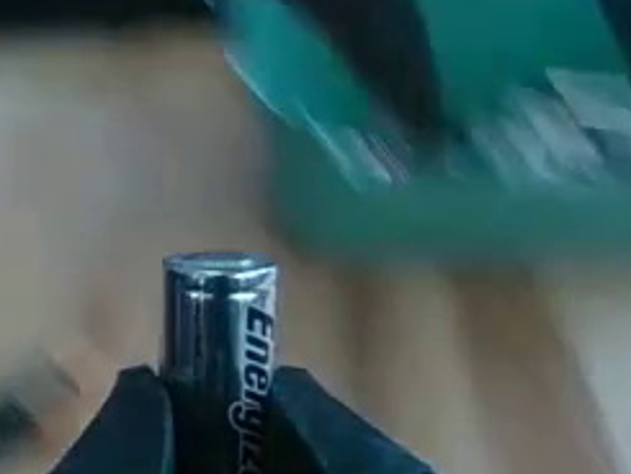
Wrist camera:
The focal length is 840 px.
Query: How far does the camera sit from the point at x=106, y=140?
Result: 42.8 cm, roughly.
Query: Which of these two is further from the camera: the silvery-grey battery at x=217, y=441, the point at x=614, y=341?
Result: Farther: the point at x=614, y=341
Query: I'm wondering how far the silvery-grey battery at x=217, y=441 is from the point at x=511, y=104.
Result: About 36.5 cm, straight-line.
Query: Depth check: is the point at x=68, y=377 in front of the point at x=413, y=467 from the camera's point of view?
Result: No
